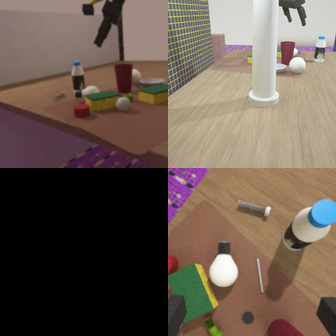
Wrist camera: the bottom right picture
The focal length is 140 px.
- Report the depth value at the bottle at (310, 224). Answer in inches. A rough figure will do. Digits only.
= 8
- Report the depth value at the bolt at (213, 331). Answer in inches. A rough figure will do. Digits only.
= 10
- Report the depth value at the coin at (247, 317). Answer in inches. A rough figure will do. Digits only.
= 11
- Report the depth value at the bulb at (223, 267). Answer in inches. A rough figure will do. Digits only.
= 10
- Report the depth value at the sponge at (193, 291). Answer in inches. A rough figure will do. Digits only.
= 10
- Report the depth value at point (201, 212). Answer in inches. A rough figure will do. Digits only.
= 12
